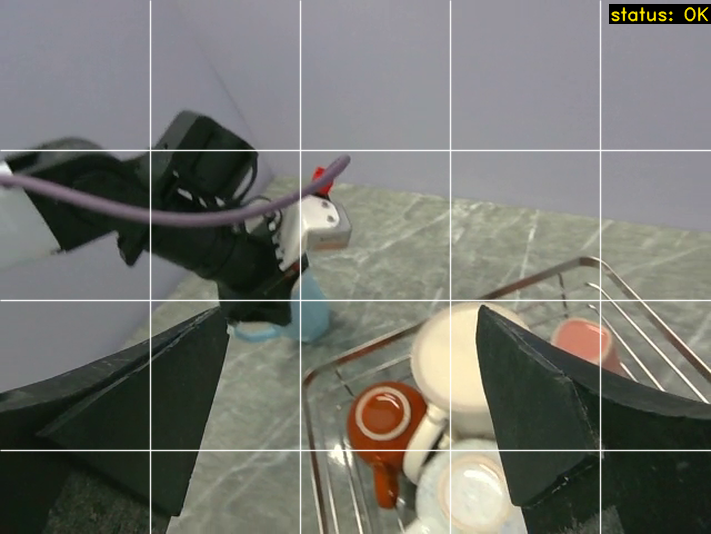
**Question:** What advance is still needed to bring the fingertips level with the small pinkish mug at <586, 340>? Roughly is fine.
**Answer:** The small pinkish mug at <586, 340>: 10 centimeters.

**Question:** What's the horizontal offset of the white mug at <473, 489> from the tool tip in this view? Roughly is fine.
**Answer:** Best guess: 8 centimeters to the right.

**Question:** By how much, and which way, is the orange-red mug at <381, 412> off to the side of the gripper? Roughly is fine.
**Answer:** Estimate: 2 centimeters to the right.

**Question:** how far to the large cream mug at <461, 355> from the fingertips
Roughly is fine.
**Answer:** About 23 centimeters from the large cream mug at <461, 355>.

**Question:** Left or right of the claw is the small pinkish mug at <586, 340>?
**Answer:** It's right for the small pinkish mug at <586, 340>.

